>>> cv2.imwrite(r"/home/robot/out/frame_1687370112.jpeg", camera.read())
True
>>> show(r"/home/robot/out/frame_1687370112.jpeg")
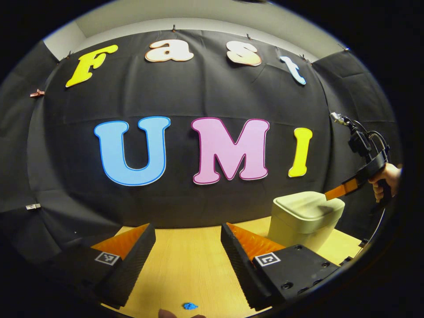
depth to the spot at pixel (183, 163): 0.385 meters
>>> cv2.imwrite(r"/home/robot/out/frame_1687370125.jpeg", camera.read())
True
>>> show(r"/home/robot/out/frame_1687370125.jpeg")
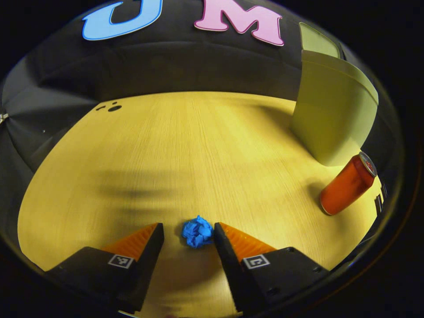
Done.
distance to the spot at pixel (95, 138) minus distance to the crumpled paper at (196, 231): 0.127 meters
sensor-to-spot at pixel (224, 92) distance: 0.554 meters
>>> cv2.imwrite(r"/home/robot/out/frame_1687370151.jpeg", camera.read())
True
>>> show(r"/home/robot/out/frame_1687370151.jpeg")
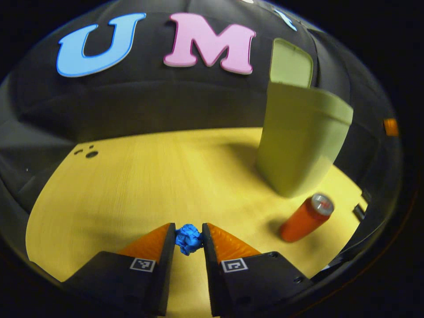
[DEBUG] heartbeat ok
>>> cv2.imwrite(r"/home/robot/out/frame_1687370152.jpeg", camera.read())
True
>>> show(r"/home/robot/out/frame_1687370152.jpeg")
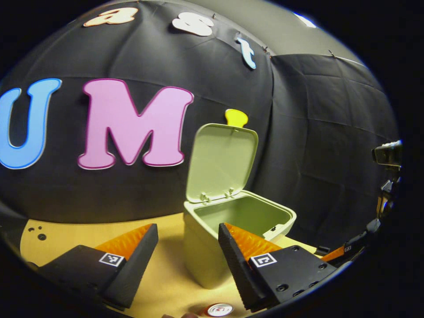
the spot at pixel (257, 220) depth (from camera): 0.346 meters
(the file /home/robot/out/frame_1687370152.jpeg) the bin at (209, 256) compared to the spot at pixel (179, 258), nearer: the bin at (209, 256)
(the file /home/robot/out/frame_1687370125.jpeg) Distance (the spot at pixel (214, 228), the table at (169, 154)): 0.160 meters
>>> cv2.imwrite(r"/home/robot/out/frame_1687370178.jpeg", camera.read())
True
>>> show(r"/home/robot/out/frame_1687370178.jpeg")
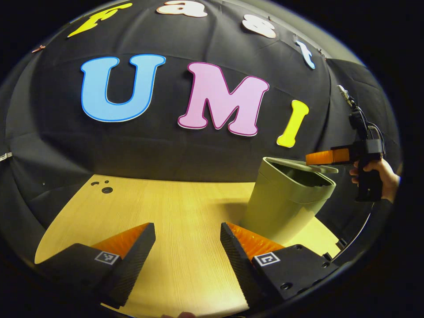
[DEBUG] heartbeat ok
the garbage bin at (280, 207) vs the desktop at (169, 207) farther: the desktop
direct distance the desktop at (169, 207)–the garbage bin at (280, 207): 0.412 meters
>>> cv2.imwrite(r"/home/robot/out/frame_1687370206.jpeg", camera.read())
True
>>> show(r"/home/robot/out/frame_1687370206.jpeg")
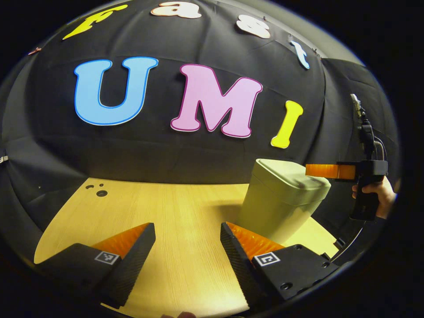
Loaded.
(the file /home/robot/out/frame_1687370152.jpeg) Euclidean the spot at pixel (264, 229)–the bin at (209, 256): 0.185 meters
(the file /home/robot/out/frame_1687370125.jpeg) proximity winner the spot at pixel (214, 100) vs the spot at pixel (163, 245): the spot at pixel (163, 245)
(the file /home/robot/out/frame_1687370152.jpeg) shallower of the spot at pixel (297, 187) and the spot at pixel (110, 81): the spot at pixel (110, 81)
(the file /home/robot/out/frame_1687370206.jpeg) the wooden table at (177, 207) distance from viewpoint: 0.544 meters
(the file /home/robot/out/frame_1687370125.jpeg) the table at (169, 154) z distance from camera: 0.244 meters
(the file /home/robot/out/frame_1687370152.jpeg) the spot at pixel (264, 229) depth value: 0.322 meters
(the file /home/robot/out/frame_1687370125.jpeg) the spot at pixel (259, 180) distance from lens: 0.221 meters
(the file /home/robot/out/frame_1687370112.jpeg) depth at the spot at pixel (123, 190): 0.349 meters
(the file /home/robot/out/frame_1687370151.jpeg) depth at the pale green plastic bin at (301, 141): 0.253 meters
